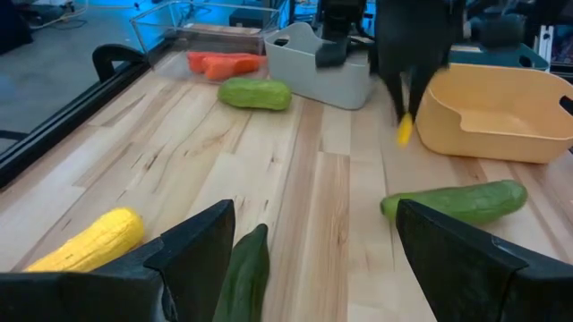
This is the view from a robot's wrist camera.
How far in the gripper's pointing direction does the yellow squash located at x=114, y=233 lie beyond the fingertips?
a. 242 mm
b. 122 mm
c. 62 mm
b
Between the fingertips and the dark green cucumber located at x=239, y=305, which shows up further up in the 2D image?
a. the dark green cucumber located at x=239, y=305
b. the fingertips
b
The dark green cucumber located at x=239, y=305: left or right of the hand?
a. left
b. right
a
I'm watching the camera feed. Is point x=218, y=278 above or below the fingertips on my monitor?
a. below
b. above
a
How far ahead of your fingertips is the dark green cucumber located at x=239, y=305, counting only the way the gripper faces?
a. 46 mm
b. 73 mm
b
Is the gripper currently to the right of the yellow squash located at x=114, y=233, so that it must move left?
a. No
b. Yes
b
